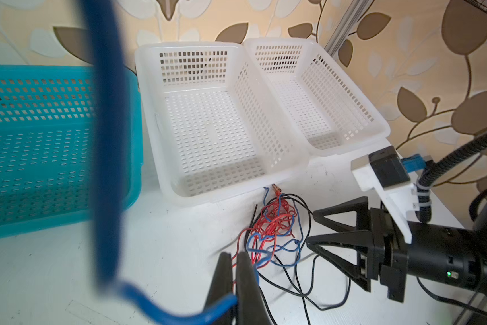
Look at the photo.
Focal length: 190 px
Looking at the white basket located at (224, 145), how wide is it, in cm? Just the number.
25.8
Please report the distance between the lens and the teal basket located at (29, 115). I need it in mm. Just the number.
356
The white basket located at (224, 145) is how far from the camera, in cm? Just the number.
44.0
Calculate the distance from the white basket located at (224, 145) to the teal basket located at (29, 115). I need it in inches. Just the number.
14.8
